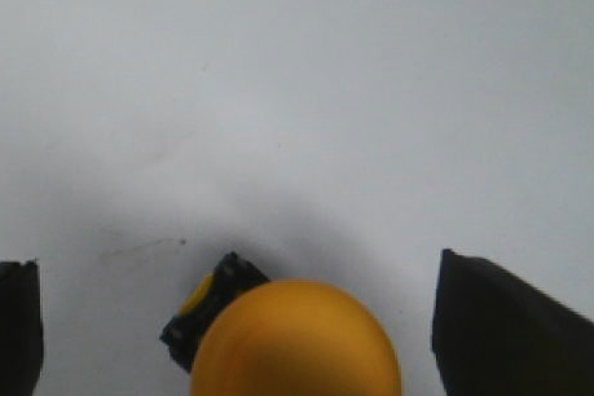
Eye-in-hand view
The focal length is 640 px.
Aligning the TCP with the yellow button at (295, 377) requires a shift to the right.
